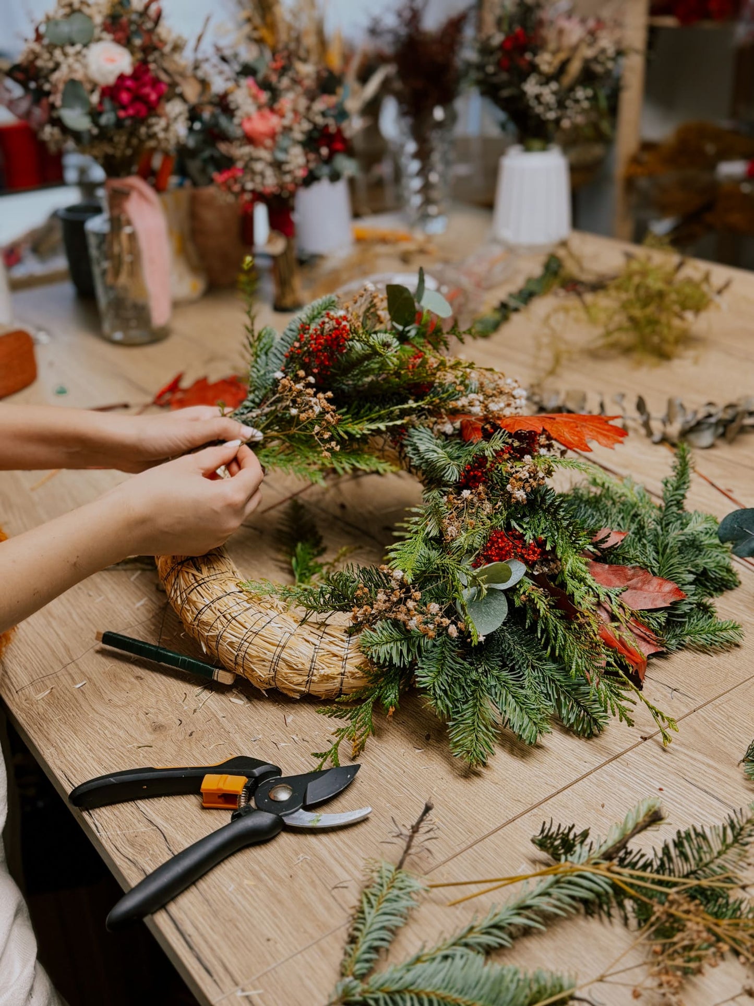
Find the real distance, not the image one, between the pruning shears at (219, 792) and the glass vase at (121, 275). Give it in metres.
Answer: 0.795 metres.
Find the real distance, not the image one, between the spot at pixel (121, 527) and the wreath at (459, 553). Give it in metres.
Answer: 0.249 metres.
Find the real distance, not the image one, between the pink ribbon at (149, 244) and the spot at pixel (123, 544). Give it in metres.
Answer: 0.629 metres.
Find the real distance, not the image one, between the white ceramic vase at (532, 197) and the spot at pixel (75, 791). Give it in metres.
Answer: 1.148 metres.
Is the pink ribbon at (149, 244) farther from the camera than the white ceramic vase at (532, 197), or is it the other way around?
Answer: The white ceramic vase.
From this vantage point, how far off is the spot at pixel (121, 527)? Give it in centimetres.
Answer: 100.1 centimetres.
